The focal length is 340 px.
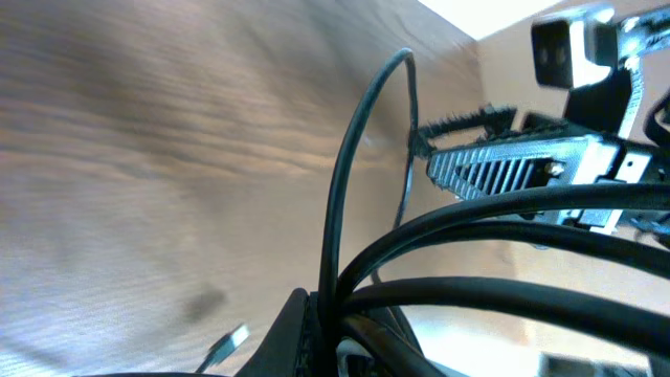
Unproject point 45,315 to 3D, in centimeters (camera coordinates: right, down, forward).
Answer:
(-19.0, 8.2, 21.9)

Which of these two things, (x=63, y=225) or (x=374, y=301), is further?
(x=63, y=225)

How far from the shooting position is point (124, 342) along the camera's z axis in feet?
0.812

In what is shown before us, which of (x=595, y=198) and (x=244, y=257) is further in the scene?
(x=244, y=257)

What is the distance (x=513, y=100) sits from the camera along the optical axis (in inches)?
32.97

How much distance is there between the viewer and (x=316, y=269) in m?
0.390

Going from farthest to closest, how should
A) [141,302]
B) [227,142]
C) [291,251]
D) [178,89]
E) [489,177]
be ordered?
[291,251] → [227,142] → [178,89] → [141,302] → [489,177]

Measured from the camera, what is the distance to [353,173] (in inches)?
18.08

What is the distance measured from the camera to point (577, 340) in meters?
0.780

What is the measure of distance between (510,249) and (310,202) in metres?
0.676

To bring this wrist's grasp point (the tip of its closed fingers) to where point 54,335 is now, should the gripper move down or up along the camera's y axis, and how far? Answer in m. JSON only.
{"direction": "down", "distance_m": 0.062}

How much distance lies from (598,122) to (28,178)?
0.359 metres

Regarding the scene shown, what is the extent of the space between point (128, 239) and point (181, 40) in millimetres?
184

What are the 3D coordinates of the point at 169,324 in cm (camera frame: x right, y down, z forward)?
(-13.5, 10.8, 27.1)

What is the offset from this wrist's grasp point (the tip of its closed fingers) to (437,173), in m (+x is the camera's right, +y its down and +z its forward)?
(0.056, -0.042, 0.093)

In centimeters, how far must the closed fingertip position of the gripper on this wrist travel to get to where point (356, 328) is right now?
2.3

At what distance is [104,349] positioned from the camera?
0.238 meters

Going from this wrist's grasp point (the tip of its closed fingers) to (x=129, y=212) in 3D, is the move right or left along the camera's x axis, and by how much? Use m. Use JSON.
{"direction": "left", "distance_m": 0.161}

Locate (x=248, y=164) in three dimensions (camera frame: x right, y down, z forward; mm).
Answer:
(-90, -24, 345)

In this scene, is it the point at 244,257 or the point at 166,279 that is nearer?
the point at 166,279

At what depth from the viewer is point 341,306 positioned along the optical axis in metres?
0.087

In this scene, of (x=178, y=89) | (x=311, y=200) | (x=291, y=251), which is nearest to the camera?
(x=178, y=89)

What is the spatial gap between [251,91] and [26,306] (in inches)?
9.99

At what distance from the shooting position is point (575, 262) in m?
0.777

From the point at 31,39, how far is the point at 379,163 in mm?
393

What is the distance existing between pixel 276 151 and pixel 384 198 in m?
0.197

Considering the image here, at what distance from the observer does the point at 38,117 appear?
0.230 meters
